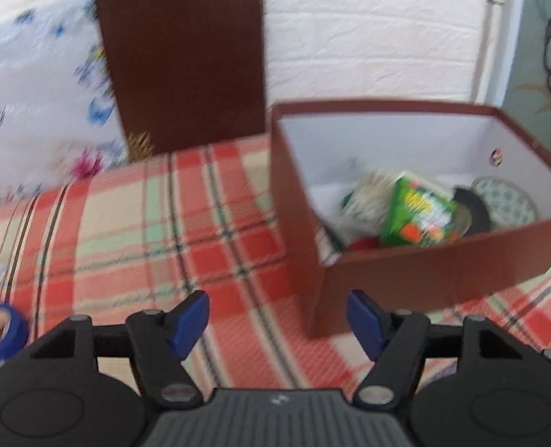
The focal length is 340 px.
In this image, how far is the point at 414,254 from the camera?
0.17 meters

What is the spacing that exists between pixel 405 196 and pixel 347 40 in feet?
1.06

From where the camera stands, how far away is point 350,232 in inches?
11.26

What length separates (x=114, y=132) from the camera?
396mm

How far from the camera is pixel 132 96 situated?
37.6 cm

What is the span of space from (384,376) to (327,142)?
0.29 meters

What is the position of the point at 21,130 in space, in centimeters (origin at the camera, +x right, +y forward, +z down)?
(-33.6, 33.4, -12.1)

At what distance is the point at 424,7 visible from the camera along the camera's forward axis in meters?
0.44

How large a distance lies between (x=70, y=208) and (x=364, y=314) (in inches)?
14.63

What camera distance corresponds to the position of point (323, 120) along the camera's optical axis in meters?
0.31

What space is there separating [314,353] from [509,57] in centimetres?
70.9

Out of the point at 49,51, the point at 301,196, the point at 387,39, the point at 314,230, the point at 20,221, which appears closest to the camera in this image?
the point at 314,230

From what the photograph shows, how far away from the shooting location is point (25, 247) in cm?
30.3

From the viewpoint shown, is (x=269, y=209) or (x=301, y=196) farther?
(x=269, y=209)

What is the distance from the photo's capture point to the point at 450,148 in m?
0.36

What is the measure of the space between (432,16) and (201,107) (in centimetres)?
43.3

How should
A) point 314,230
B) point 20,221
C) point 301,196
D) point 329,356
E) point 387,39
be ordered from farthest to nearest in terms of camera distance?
point 387,39, point 20,221, point 329,356, point 301,196, point 314,230

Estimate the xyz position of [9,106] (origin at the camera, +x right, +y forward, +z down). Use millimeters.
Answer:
(-343, 308, -148)

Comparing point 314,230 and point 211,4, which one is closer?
point 314,230

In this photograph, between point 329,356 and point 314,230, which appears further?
point 329,356

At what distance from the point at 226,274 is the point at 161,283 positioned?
2.29 inches

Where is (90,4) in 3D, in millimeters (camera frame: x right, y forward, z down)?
(-218, 284, -255)

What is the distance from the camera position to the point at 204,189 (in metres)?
0.37
